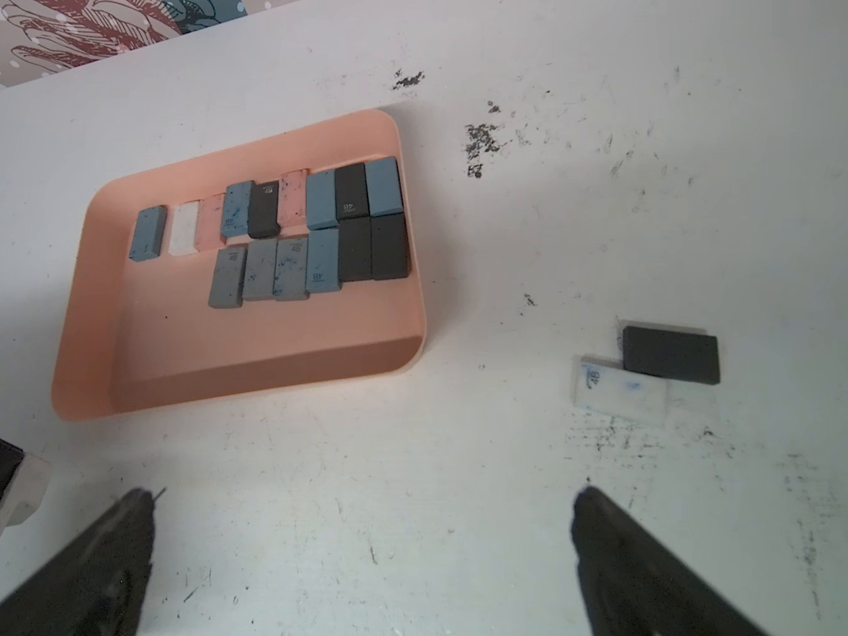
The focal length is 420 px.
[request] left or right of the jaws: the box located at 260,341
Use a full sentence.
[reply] Relative to the end effector, the box located at 260,341 falls on the left.
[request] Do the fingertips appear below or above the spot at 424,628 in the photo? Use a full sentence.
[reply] The fingertips appear above the spot at 424,628 in the photo.
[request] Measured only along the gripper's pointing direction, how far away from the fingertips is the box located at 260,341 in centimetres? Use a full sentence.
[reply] For the fingertips to be even with the box located at 260,341, the arm must advance 19.8 cm.
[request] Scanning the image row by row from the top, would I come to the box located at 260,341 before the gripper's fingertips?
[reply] Yes.
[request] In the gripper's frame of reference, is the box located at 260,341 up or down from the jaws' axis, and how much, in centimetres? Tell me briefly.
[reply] You'd move 9.7 cm down.
